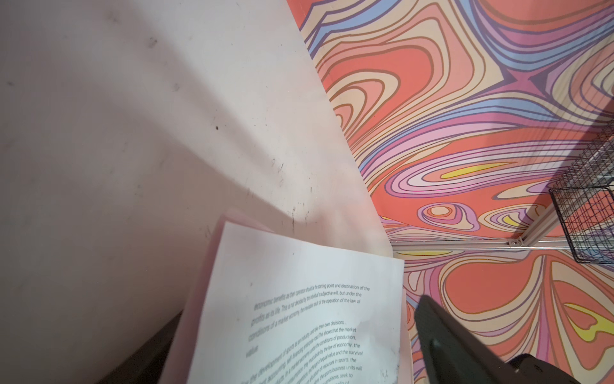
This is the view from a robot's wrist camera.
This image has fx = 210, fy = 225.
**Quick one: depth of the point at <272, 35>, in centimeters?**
~19.7 centimeters.

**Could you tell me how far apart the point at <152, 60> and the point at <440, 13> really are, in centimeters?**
~32.8 centimeters.

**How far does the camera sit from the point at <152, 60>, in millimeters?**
~94 millimeters.

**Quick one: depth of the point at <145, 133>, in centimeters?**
~8.8 centimeters.

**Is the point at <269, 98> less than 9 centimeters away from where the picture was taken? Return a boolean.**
False

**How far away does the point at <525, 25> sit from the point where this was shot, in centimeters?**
~27.3 centimeters.

